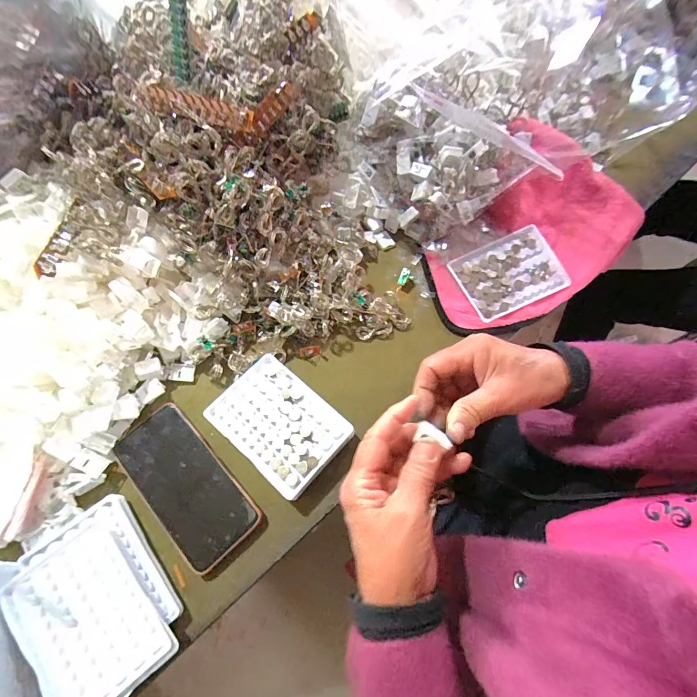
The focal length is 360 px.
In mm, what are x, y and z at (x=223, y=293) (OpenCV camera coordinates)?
(-145, -63, 431)

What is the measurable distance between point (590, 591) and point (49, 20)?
68.2 centimetres

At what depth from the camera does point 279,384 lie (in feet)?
1.280

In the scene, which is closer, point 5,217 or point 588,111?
point 5,217

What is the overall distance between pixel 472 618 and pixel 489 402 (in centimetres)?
16.2

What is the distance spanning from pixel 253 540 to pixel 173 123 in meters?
0.451

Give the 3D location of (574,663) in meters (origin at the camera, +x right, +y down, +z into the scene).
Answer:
(0.116, 0.161, 0.174)

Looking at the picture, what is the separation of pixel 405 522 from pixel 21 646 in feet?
1.109

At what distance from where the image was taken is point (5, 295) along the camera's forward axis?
1.217ft

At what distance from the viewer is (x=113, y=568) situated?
1.041ft

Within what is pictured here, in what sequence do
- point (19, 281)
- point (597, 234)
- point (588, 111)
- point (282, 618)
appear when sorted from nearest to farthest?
point (19, 281), point (597, 234), point (588, 111), point (282, 618)

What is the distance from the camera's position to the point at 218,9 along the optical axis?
1.807 feet

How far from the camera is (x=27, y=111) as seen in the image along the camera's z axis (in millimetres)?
402

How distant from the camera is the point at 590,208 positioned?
0.504 meters

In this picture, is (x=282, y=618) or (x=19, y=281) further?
(x=282, y=618)

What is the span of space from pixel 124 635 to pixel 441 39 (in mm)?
788

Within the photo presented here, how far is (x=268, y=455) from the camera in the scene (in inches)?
14.21

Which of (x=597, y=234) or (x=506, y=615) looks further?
(x=597, y=234)

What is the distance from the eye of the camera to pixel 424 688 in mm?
212

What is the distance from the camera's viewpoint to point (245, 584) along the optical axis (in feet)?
1.097

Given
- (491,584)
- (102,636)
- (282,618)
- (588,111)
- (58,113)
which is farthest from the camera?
(282,618)

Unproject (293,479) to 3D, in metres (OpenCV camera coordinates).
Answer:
(-0.053, 0.130, 0.352)

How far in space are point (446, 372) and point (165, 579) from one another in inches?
12.62
